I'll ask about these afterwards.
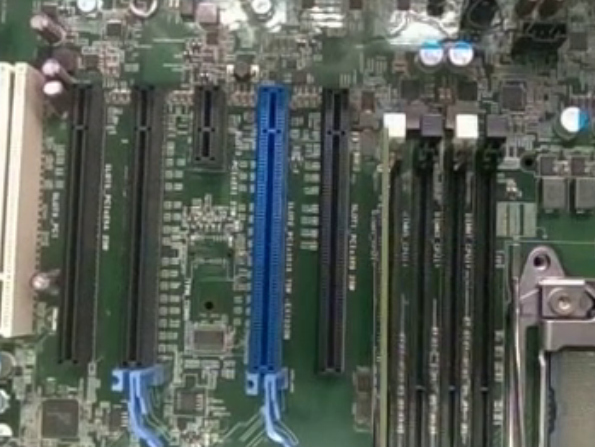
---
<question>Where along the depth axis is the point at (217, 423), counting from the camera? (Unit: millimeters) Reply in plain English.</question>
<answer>Along the camera's viewing axis, the point at (217, 423) is 217 millimeters out.</answer>
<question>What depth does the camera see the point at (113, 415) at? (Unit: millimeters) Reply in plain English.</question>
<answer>The distance from the camera to the point at (113, 415) comes out to 220 millimeters.</answer>
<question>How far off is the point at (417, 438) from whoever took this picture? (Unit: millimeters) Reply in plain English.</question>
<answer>The image puts the point at (417, 438) at a depth of 209 millimeters.</answer>
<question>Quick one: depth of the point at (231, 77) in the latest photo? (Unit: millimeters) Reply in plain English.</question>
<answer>Judging by eye, the point at (231, 77) in the latest photo is 227 millimeters from the camera.</answer>
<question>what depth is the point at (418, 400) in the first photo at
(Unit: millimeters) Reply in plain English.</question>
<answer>The distance between the lens and the point at (418, 400) in the first photo is 210 millimeters.</answer>
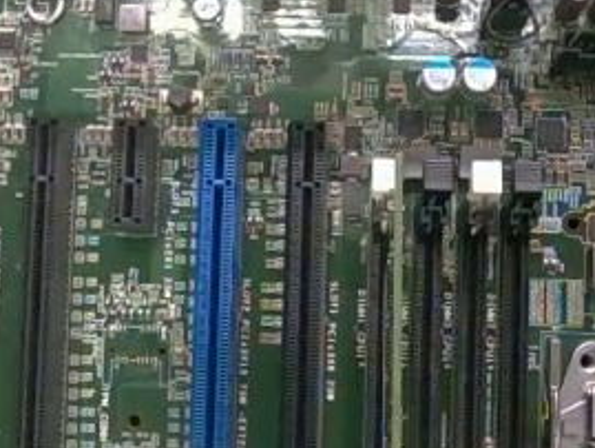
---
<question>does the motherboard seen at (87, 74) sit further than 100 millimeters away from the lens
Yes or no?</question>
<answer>yes</answer>
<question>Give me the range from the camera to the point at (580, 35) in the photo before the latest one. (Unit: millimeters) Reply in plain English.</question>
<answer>The distance from the camera to the point at (580, 35) in the photo before the latest one is 218 millimeters.</answer>
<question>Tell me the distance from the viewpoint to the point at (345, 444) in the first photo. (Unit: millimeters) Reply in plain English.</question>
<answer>The range from the camera to the point at (345, 444) in the first photo is 213 millimeters.</answer>
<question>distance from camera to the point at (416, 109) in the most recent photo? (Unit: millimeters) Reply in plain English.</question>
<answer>In camera coordinates, the point at (416, 109) in the most recent photo has a depth of 211 millimeters.</answer>
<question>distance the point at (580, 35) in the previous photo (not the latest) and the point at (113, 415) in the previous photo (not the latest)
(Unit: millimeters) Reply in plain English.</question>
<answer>The distance of the point at (580, 35) in the previous photo (not the latest) from the point at (113, 415) in the previous photo (not the latest) is about 198 millimeters.</answer>
